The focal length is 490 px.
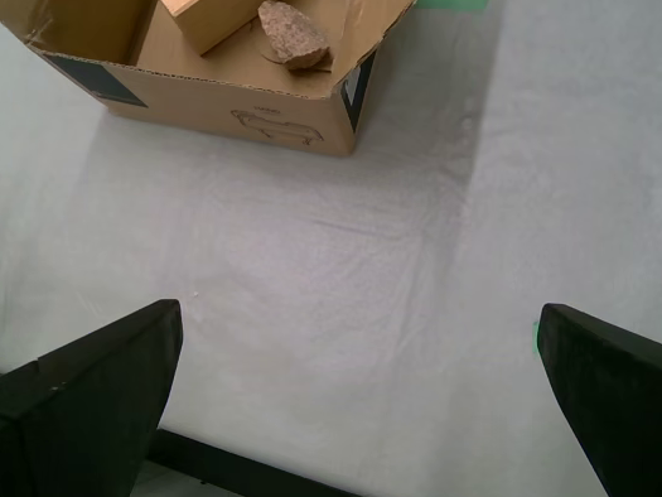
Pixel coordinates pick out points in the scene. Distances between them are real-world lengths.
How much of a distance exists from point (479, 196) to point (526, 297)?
82 mm

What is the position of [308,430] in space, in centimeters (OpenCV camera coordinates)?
(-1.7, 13.4, 36.3)

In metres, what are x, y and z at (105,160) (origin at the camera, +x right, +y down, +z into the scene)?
(-0.203, -0.079, 0.432)

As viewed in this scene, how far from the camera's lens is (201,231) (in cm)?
40.5

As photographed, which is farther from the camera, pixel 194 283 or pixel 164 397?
pixel 194 283

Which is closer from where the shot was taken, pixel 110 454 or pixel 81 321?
pixel 110 454

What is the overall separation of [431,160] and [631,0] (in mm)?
206

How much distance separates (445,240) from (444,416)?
127 millimetres

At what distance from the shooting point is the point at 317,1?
0.424 metres

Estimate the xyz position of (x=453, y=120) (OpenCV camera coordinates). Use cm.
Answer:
(9.8, -10.2, 39.0)

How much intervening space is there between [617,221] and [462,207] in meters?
0.110

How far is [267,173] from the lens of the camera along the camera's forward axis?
0.406 meters

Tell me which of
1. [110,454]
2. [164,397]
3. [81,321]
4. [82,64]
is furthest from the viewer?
[81,321]

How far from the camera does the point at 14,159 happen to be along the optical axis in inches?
17.64

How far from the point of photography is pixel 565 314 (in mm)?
99

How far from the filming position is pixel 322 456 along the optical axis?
358 millimetres

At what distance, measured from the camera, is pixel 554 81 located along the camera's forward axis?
0.384 m

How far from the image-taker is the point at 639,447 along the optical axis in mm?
80

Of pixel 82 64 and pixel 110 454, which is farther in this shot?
pixel 82 64

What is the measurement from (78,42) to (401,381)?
36.8 cm

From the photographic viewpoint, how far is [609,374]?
85 mm

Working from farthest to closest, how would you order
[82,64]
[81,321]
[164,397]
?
[81,321], [82,64], [164,397]

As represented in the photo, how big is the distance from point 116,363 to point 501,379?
32.1cm
